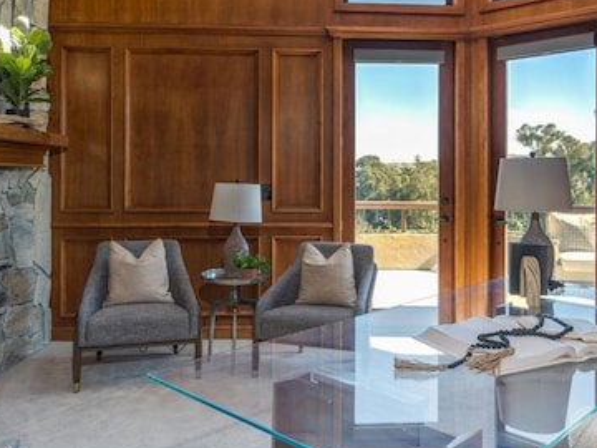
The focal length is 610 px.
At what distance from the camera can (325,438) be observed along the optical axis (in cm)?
141

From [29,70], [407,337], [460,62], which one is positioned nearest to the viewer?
[407,337]

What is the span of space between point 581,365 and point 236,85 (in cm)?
332

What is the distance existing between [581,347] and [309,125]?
2981 mm

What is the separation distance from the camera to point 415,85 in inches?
180

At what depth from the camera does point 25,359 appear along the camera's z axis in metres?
4.16

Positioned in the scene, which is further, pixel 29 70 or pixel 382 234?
pixel 382 234

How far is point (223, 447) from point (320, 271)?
1340 millimetres

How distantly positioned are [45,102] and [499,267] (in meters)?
3.33

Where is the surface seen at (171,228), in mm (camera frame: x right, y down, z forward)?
(-935, 23, 4547)

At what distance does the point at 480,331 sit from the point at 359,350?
16.8 inches

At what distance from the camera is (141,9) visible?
4.41m

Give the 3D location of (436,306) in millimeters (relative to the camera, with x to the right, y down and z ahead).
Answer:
(614, 359, 2690)

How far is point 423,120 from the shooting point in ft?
15.0

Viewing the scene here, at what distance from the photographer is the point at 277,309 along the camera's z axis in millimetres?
3752

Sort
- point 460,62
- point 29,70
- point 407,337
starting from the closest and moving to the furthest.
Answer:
point 407,337
point 29,70
point 460,62

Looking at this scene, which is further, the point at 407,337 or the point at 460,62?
the point at 460,62

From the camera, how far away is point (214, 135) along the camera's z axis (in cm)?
453

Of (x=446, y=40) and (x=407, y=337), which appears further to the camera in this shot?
(x=446, y=40)

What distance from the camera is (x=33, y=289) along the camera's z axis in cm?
431

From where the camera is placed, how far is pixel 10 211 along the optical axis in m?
3.98

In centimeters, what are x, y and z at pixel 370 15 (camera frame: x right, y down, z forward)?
(54, -157, 444)

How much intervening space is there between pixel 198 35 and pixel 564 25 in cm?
261
